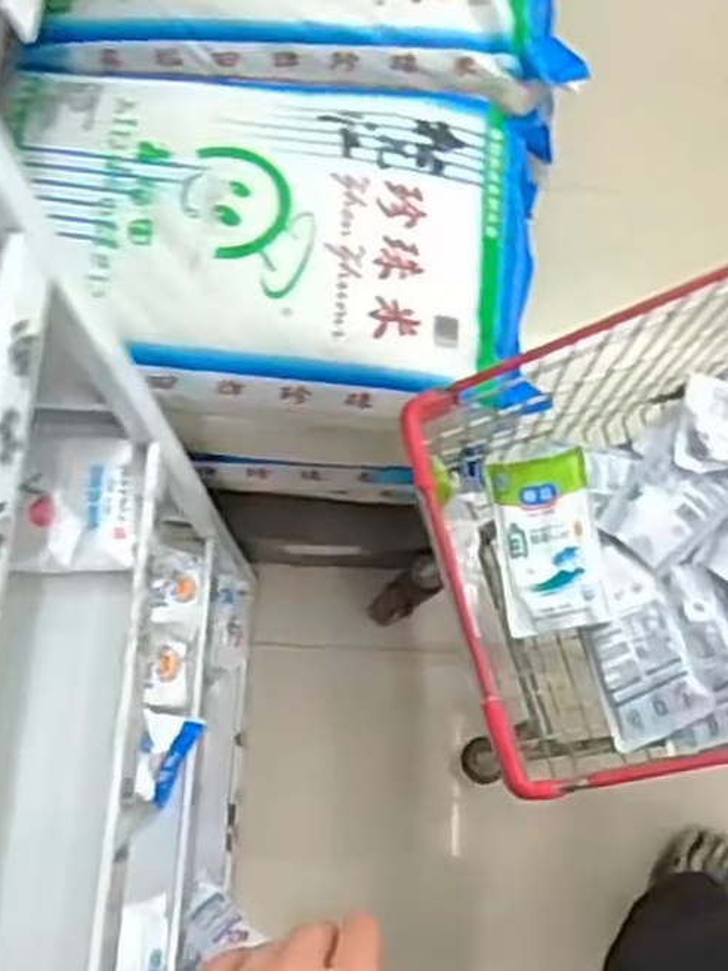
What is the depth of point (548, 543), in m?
1.085
